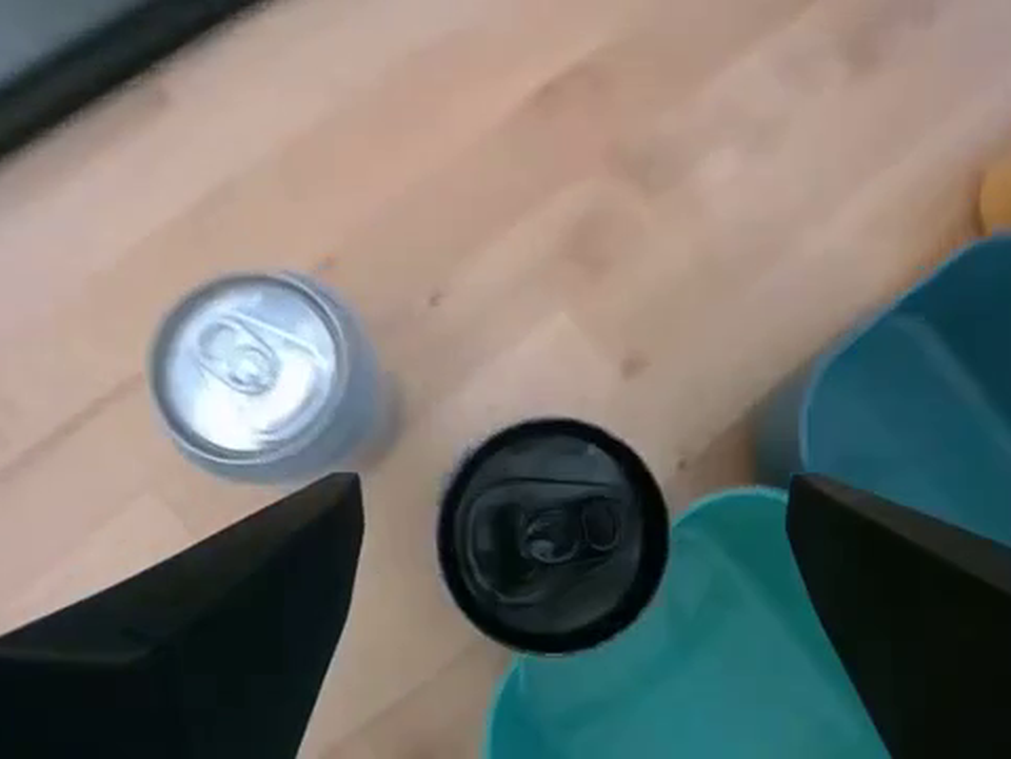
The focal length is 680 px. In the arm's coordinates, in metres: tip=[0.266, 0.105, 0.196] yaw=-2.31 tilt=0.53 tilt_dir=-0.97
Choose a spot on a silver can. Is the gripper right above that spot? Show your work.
Silver can: at (270, 388)
Going straight down, the gripper lands at: (539, 504)
Offset right in the picture ≈ -0.071 m
Offset up in the picture ≈ 0.032 m
Picture right, in the arm's axes = (cos(yaw), sin(yaw)) = (cos(-2.31), sin(-2.31)) = (-0.674, -0.739)
Picture up, in the arm's axes = (-sin(yaw), cos(yaw)) = (0.739, -0.674)
Move = offset right × picture right + offset up × picture up = -0.071 × (-0.674, -0.739) + 0.032 × (0.739, -0.674) = (0.072, 0.031) m
Goal = tip + move = (0.266, 0.105) + (0.072, 0.031) = (0.338, 0.136) m
Length of the move = √(0.072² + 0.031²) = 0.078 m
Lined up (within 0.02 m)? 0.078 ≥ 0.02, so no
